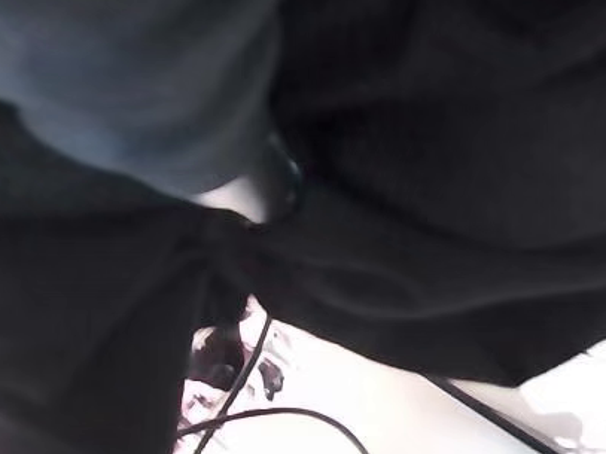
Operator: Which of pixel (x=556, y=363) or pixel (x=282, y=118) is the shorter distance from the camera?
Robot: pixel (x=282, y=118)
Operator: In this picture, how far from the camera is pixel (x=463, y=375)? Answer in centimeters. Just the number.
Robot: 14.9
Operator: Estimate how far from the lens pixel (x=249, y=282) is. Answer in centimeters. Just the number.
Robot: 15.2
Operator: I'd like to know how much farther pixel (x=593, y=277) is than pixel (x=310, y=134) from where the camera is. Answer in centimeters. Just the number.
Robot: 2.9
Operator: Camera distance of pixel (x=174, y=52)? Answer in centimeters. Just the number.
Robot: 6.4
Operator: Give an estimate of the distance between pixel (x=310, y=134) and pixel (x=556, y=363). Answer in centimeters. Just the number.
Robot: 12.3
